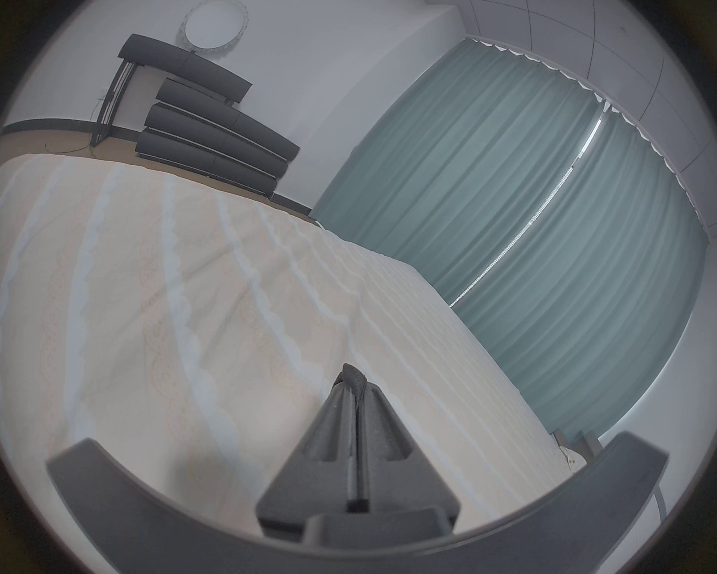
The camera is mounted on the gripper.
Input: Depth estimate for the spot at pixel 318,124, please. Give it in centimetres. Format: JSON
Output: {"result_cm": 133.9}
Input: Is the spot at pixel 507,437 set back farther from the camera than the spot at pixel 456,283? Format: JSON
Output: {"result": false}
Input: What's the range from the camera to the spot at pixel 532,274 in centimetres? Format: JSON
Output: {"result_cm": 99.0}
Input: Give me the depth of the spot at pixel 380,346. Give it in centimetres. Format: JSON
Output: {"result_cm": 25.3}
Input: 200 cm: is the spot at pixel 497,311 farther than that from the camera? Format: JSON
Output: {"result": false}
Input: How far into the scene is the spot at pixel 475,321, counting from the camera in centimetres? Format: JSON
Output: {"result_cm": 119.7}
Input: How far would I have to move to get from the spot at pixel 475,321 to the spot at pixel 380,346 in a straight line in centimetres? Format: JSON
Output: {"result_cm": 123.2}
